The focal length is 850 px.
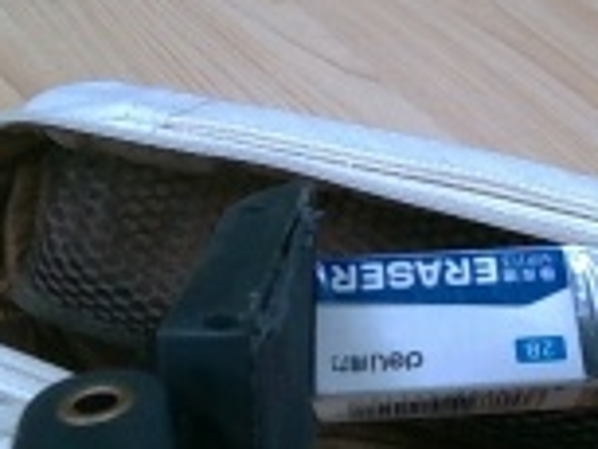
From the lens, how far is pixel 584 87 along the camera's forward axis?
31.7cm

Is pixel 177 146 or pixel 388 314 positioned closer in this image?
pixel 388 314

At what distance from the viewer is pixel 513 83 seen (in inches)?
12.57

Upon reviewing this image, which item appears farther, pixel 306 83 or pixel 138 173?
pixel 306 83

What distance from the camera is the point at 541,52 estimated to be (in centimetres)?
33.1

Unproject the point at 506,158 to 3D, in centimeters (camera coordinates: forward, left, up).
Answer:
(16.4, -4.1, 1.3)

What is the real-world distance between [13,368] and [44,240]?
0.07 m

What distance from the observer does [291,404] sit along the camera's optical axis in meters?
0.08

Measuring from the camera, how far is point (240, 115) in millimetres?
172

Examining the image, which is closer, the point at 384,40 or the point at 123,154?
the point at 123,154

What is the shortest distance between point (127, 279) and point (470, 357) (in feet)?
0.35

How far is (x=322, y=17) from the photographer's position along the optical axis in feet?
1.14

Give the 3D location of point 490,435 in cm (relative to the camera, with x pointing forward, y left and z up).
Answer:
(18.0, -4.1, -4.5)

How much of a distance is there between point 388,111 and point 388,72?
22 mm

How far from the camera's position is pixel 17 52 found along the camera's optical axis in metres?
0.34

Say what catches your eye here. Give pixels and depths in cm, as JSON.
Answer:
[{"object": "eraser", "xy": [482, 306], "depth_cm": 9.8}]

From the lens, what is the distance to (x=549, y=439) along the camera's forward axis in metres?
0.17
